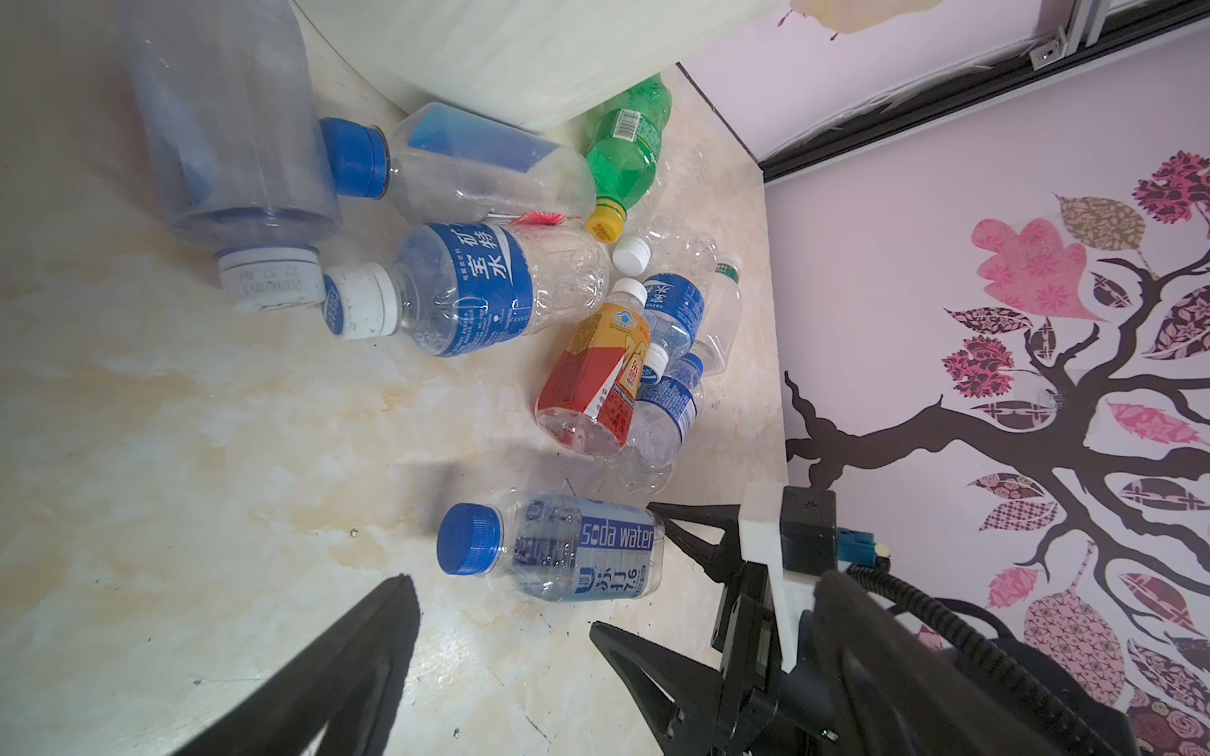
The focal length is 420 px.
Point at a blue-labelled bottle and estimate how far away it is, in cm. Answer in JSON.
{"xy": [561, 547], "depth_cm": 23.8}
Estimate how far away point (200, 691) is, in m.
0.16
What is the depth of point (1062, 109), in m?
0.59
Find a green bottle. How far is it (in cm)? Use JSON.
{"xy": [624, 155], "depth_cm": 34.1}
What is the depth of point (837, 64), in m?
0.64
